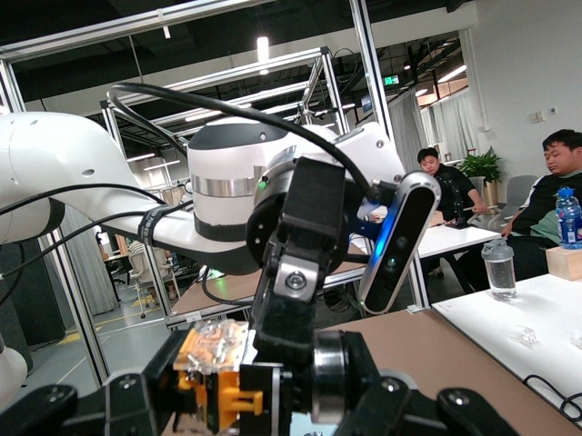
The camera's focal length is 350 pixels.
Q1. What depth does the camera see pixel (331, 405) at (inches)? Return JSON.
A1. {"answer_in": 5.7}

Q2. Along the viewing direction, how far away is pixel (35, 158) (inches)? Return JSON.
A2. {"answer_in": 14.9}

Q3. Give an estimate of the distance between pixel (228, 362) and pixel (35, 158). Give it in inches. Return JSON.
A3. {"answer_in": 14.7}

Q4. Please give distance of pixel (178, 235) from pixel (331, 405). Give it in inches. Return JSON.
A4. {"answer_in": 10.9}

Q5. Can you see whether pixel (228, 362) or pixel (178, 235) is farther from the camera? Return JSON.
A5. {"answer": "pixel (178, 235)"}

Q6. Which object has the greater depth, pixel (409, 409) or pixel (114, 155)? Return JSON.
A6. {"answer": "pixel (114, 155)"}

Q7. Can you tell how far pixel (50, 202) is from the camera (inches)? Return JSON.
A7. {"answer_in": 17.2}

